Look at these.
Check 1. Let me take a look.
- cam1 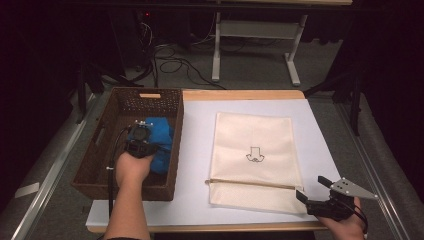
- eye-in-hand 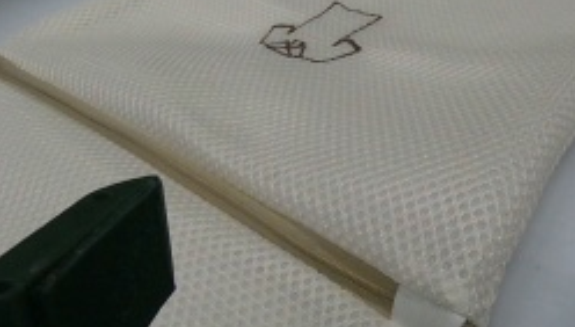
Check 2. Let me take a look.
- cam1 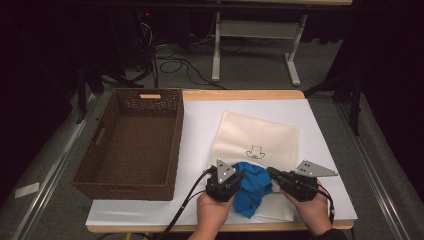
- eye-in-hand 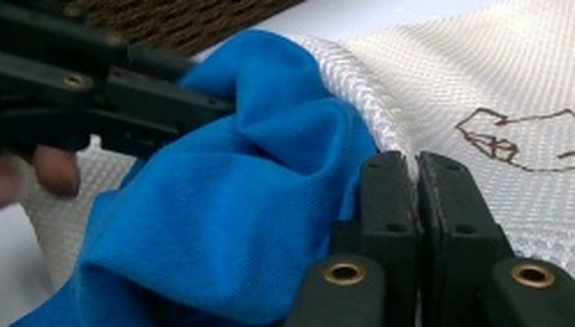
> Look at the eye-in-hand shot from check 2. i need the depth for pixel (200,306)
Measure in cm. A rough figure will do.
10 cm
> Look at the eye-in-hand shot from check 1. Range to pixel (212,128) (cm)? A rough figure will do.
21 cm
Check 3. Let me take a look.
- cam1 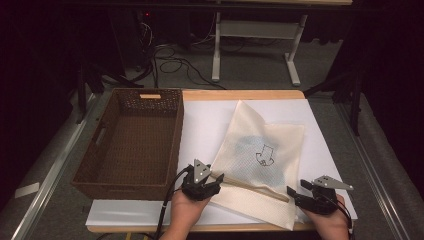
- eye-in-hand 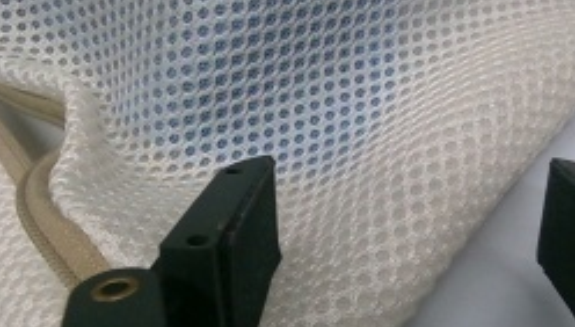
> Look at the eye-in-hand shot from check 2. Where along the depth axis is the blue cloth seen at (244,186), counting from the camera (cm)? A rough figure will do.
11 cm
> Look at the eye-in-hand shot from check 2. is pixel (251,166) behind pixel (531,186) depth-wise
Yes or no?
No
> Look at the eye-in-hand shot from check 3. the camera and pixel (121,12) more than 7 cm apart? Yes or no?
Yes
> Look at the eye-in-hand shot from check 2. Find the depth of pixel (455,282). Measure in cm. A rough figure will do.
8 cm
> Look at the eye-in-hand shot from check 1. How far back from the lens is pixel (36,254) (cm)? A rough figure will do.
7 cm
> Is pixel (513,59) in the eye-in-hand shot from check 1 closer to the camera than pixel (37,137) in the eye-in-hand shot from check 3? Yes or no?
No
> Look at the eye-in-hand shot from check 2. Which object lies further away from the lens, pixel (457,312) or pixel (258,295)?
Pixel (258,295)
